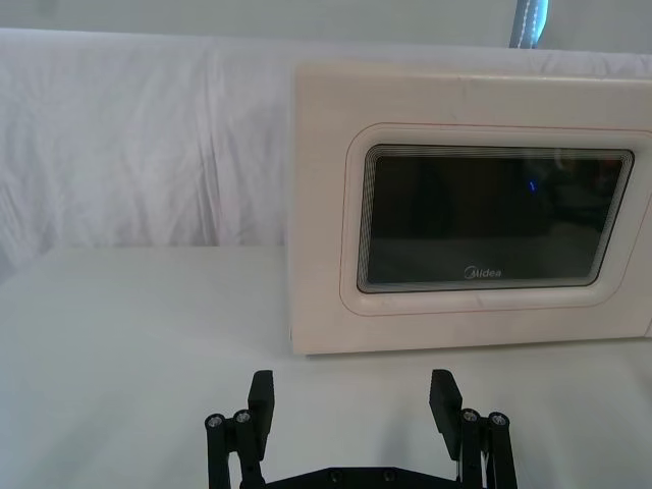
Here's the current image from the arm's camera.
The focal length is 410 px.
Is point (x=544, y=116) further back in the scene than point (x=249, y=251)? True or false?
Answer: False
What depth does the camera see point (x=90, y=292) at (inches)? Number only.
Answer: 19.3
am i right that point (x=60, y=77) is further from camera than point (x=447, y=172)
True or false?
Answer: True
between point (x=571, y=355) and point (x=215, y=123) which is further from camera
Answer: point (x=215, y=123)
